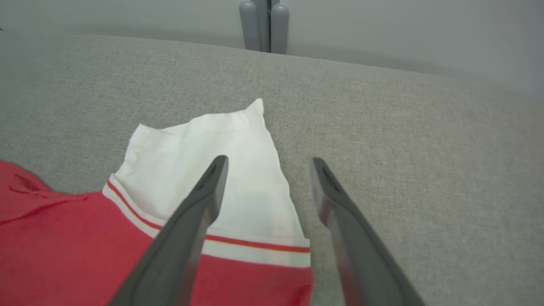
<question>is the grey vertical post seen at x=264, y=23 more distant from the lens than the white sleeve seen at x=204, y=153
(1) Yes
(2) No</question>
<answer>1</answer>
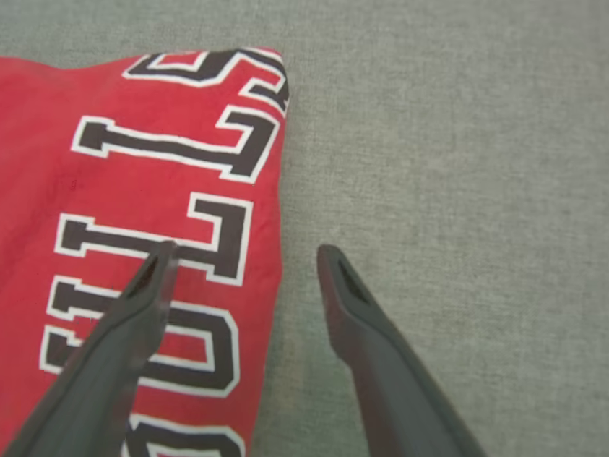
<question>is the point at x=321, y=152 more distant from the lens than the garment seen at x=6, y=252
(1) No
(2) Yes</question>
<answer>2</answer>
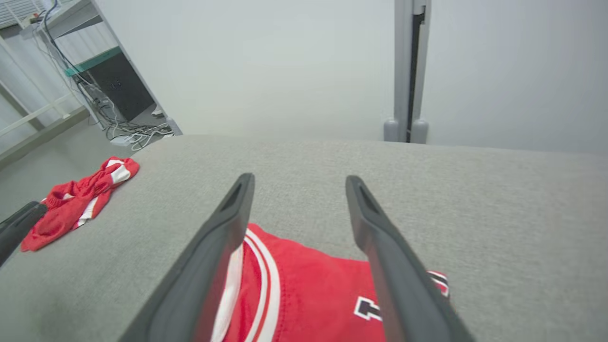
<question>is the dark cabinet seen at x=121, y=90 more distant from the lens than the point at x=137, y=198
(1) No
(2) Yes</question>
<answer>2</answer>
